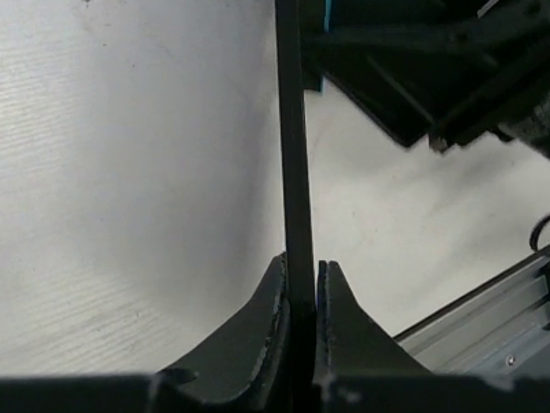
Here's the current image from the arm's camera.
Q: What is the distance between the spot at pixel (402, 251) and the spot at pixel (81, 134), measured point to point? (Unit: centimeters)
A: 25.2 centimetres
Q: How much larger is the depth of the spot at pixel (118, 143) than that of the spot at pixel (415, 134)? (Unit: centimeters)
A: 5.5 centimetres
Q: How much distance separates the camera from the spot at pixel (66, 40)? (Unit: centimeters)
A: 31.7 centimetres
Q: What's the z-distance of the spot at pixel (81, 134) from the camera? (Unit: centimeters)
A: 32.1 centimetres
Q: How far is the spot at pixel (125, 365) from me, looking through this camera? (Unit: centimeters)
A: 33.3 centimetres
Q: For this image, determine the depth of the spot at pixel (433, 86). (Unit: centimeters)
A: 25.1 centimetres
